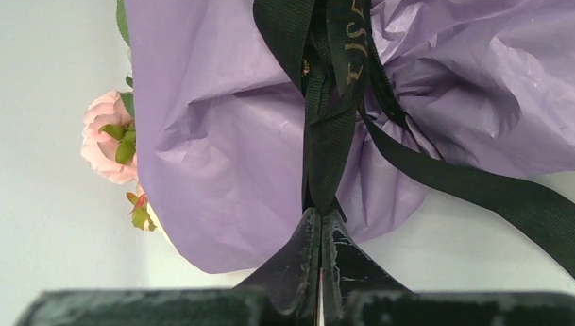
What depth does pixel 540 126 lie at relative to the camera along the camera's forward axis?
0.388ft

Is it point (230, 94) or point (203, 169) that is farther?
point (203, 169)

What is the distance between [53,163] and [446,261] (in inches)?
18.68

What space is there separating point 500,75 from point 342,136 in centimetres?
5.4

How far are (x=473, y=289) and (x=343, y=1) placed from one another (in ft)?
0.49

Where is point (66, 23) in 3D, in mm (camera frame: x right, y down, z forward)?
(-272, -173, 531)

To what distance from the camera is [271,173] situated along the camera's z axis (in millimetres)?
176

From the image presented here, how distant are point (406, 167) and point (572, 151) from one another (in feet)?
0.20

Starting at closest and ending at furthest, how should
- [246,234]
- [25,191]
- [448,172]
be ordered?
[448,172]
[246,234]
[25,191]

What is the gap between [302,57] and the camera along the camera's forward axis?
0.14m

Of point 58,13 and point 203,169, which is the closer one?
point 203,169

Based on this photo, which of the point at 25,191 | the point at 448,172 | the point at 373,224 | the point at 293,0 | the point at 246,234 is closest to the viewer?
the point at 293,0

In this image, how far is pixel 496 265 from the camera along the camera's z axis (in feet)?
0.59

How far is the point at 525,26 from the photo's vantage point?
0.12 m

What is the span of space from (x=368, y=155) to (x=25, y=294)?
475mm

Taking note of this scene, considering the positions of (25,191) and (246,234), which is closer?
(246,234)

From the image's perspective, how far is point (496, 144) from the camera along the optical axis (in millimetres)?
136

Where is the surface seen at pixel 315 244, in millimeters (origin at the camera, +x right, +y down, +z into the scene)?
(8, 22, 108)

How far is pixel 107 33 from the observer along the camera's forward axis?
22.00 inches

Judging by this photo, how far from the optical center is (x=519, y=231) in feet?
0.56

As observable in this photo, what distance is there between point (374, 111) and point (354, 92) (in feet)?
0.10

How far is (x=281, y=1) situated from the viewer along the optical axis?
0.14 m

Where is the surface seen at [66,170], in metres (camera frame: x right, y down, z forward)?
(-0.265, 0.009, 0.516)
